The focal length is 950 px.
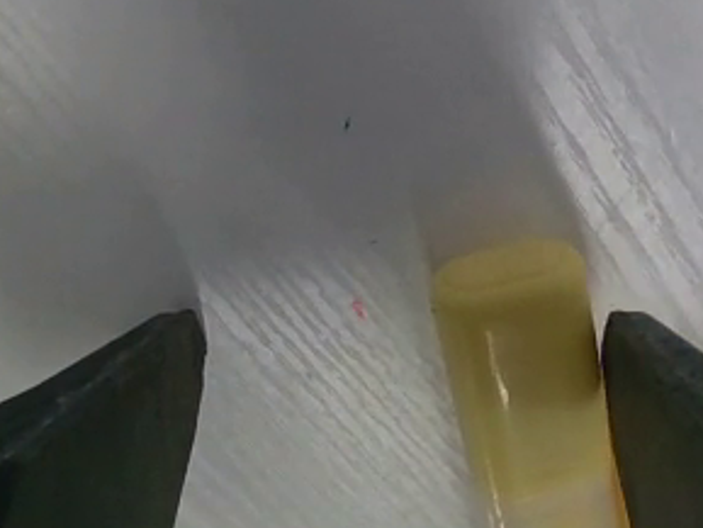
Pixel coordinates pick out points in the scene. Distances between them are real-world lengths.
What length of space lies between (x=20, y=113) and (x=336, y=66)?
0.044 metres

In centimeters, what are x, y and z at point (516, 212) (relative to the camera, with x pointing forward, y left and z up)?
(14.7, -2.6, 0.8)

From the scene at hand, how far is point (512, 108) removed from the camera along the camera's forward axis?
139 millimetres

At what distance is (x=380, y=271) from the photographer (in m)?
0.150

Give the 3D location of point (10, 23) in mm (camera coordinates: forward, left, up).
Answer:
(129, 45, 32)

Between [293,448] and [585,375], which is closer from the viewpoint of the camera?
[585,375]

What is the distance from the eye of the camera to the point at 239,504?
0.558 ft

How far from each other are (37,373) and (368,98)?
0.224 feet

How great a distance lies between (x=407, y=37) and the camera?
0.133 m

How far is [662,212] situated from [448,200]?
35mm

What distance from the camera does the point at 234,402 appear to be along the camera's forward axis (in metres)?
0.160

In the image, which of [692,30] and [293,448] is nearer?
[692,30]

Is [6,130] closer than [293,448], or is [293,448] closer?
[6,130]

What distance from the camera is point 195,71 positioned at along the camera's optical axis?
13.4 centimetres

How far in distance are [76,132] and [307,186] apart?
33 millimetres

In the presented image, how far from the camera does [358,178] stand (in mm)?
143

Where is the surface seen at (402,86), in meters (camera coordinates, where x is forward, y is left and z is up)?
(0.136, -0.007, 0.026)

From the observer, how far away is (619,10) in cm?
13.3

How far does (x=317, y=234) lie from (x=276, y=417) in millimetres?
34

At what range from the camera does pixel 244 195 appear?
0.143 metres
